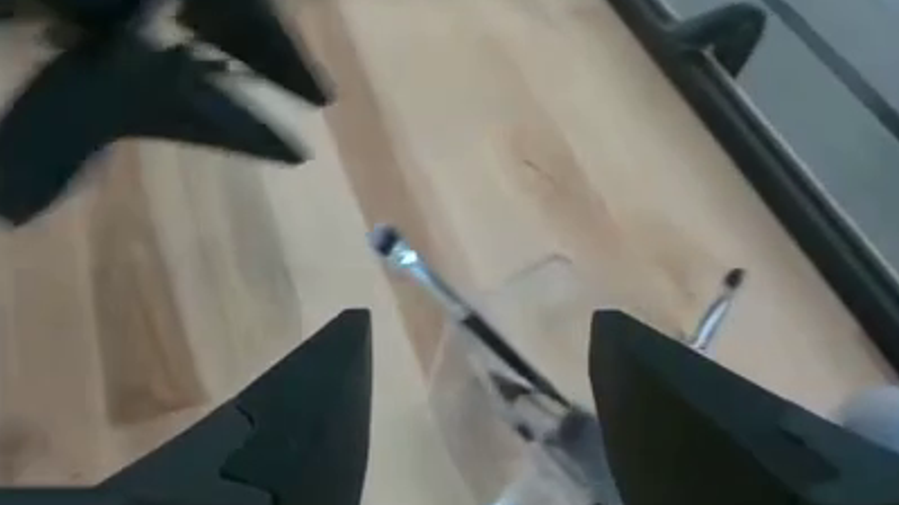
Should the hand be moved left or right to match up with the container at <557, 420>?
Easy: right.
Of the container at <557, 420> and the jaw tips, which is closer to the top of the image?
The jaw tips are closer to the top edge than the container at <557, 420>.
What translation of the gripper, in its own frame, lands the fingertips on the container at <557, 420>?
Shift 35mm right, 87mm down and 94mm forward.
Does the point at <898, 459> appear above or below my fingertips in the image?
In the image, the point at <898, 459> is below the fingertips.
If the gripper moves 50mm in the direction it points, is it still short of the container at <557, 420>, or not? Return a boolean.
True
